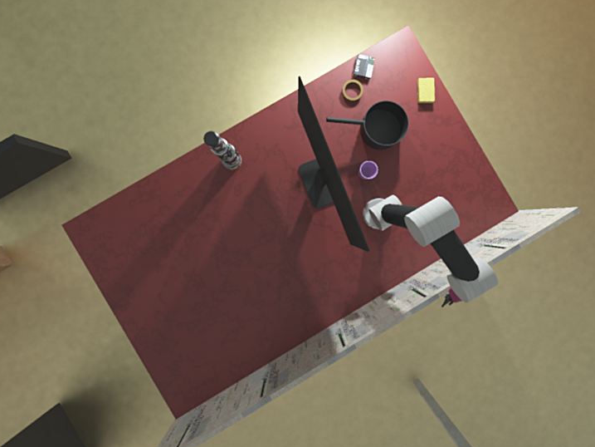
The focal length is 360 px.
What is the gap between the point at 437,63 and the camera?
249.3cm

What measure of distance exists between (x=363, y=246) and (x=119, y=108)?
2139mm

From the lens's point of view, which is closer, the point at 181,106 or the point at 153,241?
the point at 153,241

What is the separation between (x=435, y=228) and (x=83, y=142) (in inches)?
96.68

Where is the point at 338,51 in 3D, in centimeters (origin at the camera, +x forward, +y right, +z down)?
(249.1, 29.4, -121.5)

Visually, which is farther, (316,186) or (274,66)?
(274,66)

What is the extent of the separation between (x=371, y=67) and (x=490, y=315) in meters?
1.92

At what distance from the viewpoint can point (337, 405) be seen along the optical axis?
2.50 m

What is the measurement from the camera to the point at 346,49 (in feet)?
8.17

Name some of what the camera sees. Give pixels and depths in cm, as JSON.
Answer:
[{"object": "monitor", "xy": [325, 174], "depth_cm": 138.5}, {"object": "sponge", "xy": [426, 90], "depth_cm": 163.3}, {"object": "cup", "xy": [368, 170], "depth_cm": 166.1}, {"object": "can", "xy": [214, 141], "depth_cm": 122.7}]

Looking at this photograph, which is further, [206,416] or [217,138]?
[206,416]

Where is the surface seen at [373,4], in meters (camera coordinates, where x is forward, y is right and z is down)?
(2.491, 0.544, -1.560)

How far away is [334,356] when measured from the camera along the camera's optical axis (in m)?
1.32

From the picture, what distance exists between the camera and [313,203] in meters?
1.66

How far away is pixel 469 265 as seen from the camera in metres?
1.10

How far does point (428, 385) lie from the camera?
2.50m

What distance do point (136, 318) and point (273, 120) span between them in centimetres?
110.7

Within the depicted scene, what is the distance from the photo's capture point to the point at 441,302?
2.50 m
